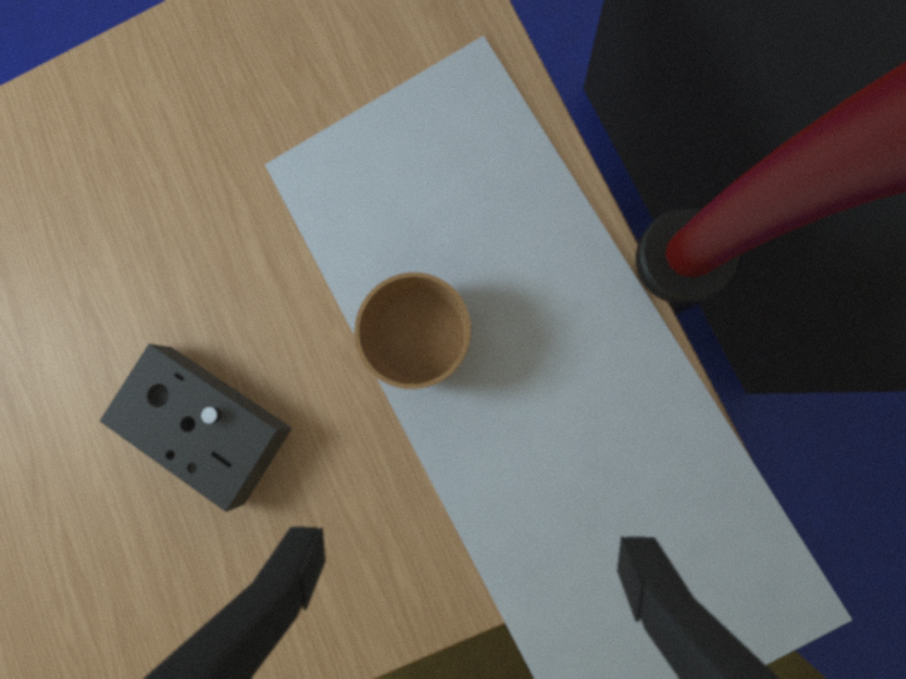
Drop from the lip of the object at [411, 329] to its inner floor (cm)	4.6 cm
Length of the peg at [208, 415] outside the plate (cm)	0.9 cm
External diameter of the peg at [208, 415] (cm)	1.5 cm
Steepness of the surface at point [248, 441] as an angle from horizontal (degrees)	0°
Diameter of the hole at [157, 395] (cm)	2.3 cm
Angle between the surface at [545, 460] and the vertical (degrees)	90°
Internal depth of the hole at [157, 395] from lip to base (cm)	1.0 cm
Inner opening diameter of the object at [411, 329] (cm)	9.7 cm
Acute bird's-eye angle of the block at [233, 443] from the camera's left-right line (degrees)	32°
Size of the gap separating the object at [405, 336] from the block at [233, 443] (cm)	10.8 cm
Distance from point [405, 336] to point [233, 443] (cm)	19.1 cm
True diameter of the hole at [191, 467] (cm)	1.0 cm
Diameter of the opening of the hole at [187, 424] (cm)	1.6 cm
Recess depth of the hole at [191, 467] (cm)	0.4 cm
